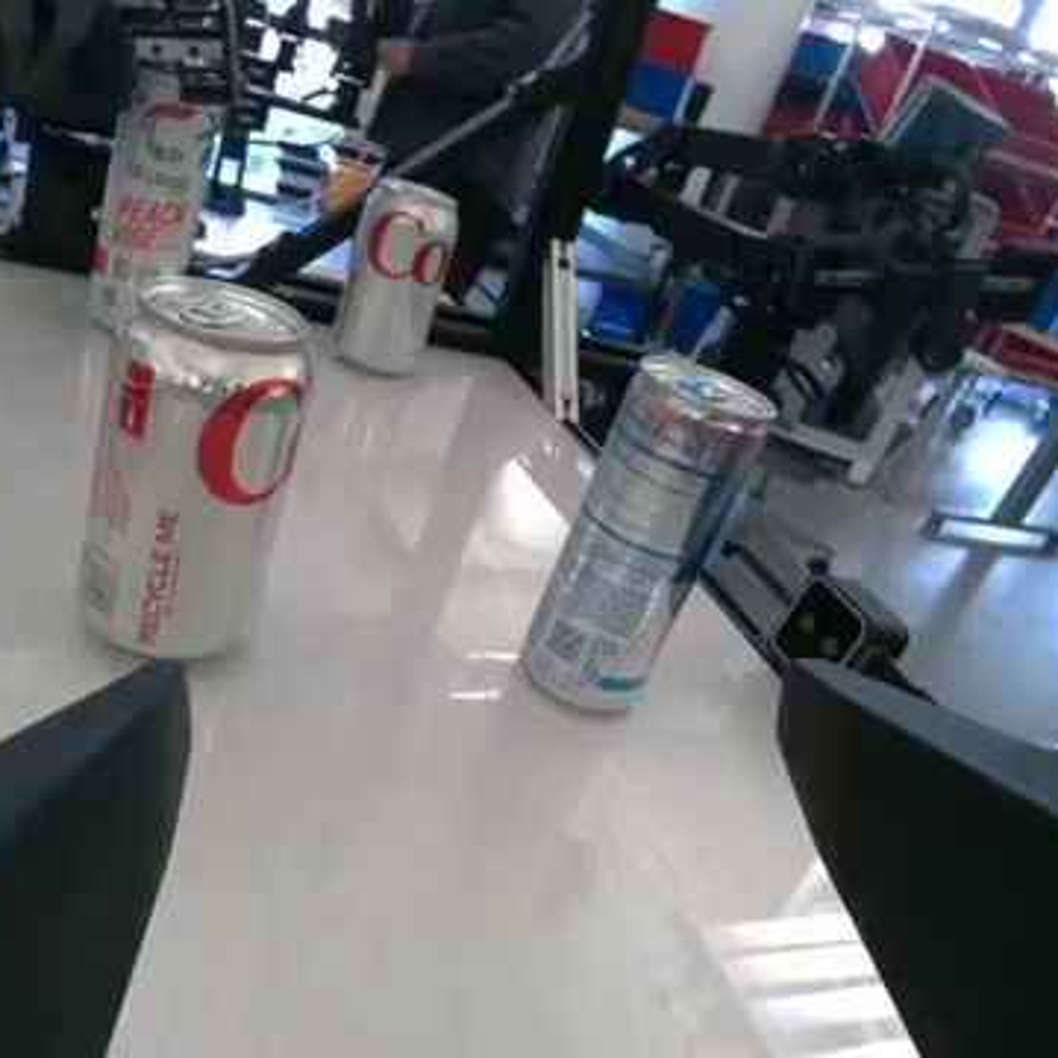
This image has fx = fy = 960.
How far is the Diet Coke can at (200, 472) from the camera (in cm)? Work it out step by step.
Physical size ≈ 6.2 cm
Edges: (96, 453), (287, 489)
Size in pixels = √((287 - 96)² + (489 - 453)²) = 194 px
Depth = focal length × physical size / size in pixels = 960 × 6.2 / 194 = 30.7 cm
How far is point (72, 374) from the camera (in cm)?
54.3
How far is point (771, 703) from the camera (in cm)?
45.4
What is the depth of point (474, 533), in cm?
52.2
